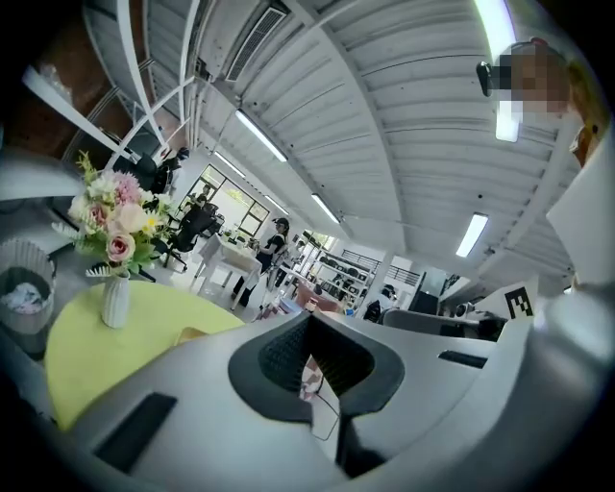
The surface at (192, 222) lies at a distance from the surface at (263, 233) of about 11 feet.
The surface at (419, 207) lies at a distance from the surface at (322, 206) of about 7 feet.
The surface at (177, 211) lies at roughly 13 feet from the camera.
The distance between the lens and the surface at (263, 233) is 17 feet.
The distance between the lens and the surface at (327, 197) is 13 feet.
From the surface at (177, 211) to the surface at (327, 197) it is 16 feet.
The surface at (419, 207) lies at roughly 8 feet from the camera.
